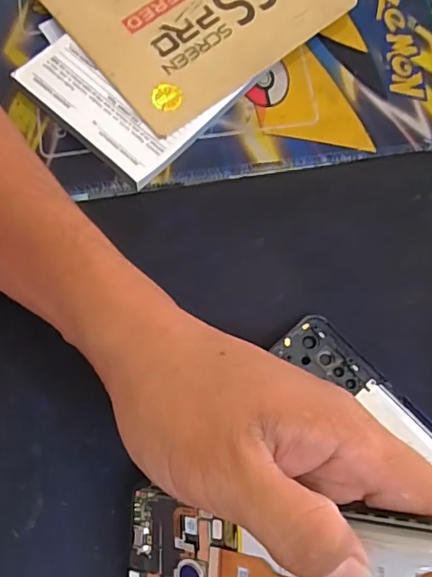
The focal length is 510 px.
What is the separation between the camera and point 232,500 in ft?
0.498

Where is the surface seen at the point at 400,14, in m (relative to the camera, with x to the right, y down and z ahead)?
(0.116, -0.174, 0.353)

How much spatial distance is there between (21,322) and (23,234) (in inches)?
2.70

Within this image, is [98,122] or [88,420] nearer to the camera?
[88,420]

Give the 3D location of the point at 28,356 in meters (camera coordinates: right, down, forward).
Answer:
(-0.099, 0.036, 0.259)

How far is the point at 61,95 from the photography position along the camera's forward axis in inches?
11.81

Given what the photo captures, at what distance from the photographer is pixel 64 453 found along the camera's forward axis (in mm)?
249

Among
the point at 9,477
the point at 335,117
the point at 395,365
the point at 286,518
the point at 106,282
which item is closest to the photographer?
the point at 286,518

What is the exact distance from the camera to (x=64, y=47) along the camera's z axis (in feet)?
1.026

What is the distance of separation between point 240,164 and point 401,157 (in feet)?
0.314

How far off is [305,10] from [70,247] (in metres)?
0.227

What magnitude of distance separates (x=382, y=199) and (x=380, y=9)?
135 millimetres

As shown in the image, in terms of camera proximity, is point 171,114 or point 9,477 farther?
point 171,114

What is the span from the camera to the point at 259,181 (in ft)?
1.009

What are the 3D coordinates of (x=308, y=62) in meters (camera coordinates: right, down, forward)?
(0.055, -0.139, 0.335)

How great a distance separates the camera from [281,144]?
31.4 cm

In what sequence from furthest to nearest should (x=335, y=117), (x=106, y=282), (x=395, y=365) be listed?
(x=335, y=117)
(x=395, y=365)
(x=106, y=282)

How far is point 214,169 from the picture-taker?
306 mm

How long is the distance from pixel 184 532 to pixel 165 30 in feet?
0.925

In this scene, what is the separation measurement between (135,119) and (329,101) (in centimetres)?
11.8

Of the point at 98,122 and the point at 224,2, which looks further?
the point at 224,2

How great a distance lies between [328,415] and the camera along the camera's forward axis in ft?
0.544

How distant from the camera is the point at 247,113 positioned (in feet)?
1.048
